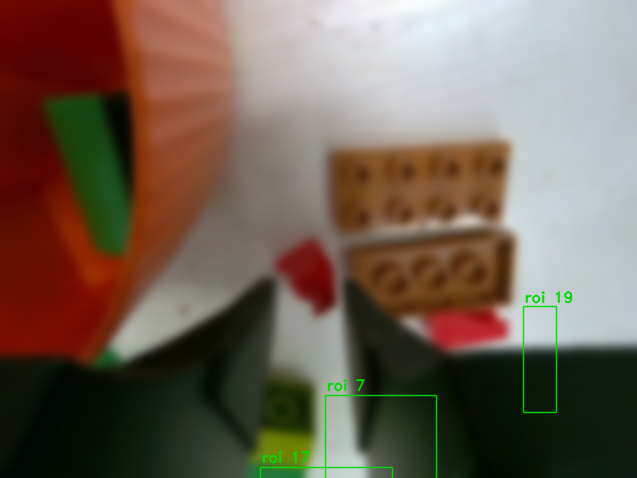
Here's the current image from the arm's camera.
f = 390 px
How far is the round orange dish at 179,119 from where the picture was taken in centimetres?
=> 6.3 cm
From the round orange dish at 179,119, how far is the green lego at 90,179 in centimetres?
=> 3.4 cm
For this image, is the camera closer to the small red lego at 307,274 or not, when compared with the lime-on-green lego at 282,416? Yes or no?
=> yes
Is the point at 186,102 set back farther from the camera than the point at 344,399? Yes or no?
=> no
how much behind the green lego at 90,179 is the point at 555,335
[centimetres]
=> 9.9 cm
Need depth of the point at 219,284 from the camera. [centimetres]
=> 16.8 cm
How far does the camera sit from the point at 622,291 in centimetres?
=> 17.4 cm
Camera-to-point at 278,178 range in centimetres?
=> 15.1 cm
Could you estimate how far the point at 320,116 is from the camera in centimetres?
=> 14.2 cm
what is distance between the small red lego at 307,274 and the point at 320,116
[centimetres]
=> 5.8 cm
